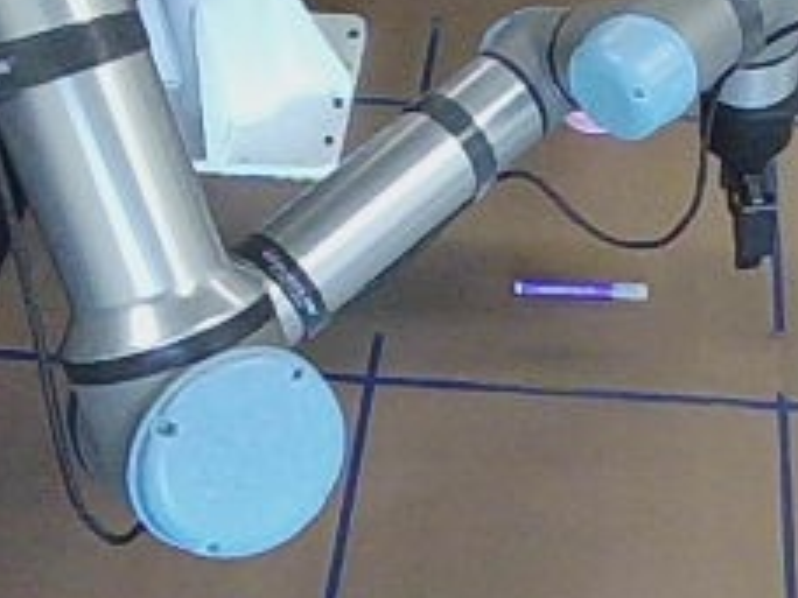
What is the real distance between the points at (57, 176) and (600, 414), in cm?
67.4
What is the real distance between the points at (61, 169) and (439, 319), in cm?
68.2
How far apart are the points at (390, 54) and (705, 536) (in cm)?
74.0
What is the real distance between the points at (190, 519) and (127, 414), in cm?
6.3
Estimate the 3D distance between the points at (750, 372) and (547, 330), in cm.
20.5
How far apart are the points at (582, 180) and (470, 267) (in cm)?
17.5
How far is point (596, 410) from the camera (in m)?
1.232
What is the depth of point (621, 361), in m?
1.268
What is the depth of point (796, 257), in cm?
134.9
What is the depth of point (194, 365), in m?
0.656
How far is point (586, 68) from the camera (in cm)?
83.9
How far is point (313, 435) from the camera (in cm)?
69.3
